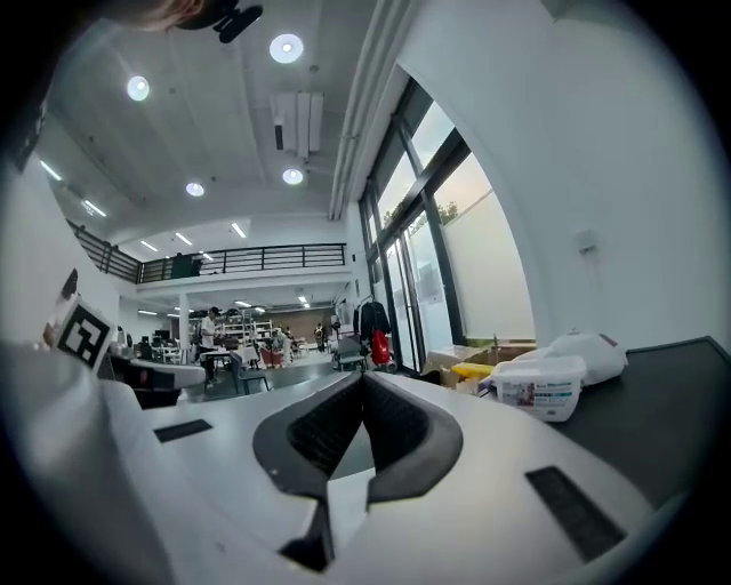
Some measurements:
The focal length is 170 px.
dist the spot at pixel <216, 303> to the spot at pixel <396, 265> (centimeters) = 616.7
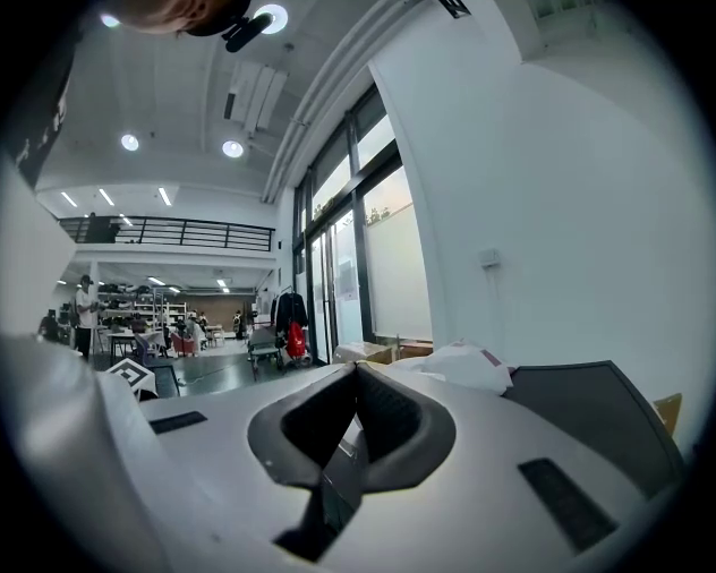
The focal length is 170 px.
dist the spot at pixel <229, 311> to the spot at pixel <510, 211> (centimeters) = 744.5
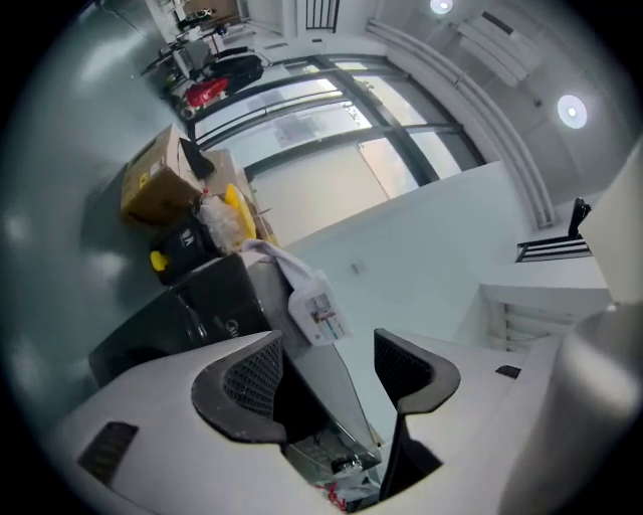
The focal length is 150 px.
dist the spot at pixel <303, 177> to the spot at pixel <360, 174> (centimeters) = 59.8
